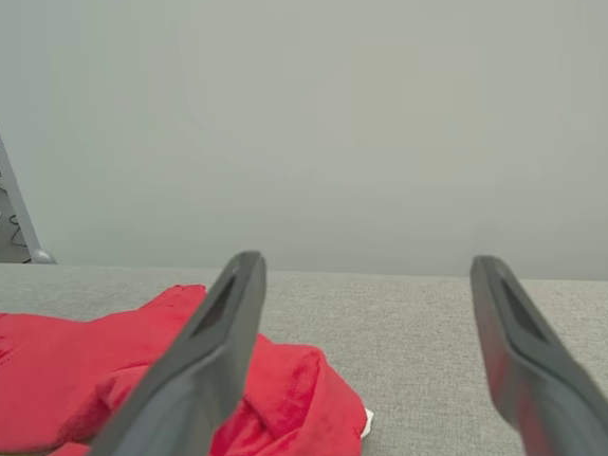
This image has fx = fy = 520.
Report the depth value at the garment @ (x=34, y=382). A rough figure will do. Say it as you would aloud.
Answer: thirty-four centimetres
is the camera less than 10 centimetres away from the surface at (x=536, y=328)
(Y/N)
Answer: Y
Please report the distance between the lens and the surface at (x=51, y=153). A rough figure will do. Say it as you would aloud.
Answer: eighty-one centimetres
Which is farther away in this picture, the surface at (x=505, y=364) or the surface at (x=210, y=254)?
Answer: the surface at (x=210, y=254)
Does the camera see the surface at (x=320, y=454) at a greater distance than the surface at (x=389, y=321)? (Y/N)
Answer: N
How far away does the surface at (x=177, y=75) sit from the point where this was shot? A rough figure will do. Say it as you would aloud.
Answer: sixty-eight centimetres
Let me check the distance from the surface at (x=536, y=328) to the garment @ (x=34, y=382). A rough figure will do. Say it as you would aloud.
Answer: thirty-four centimetres
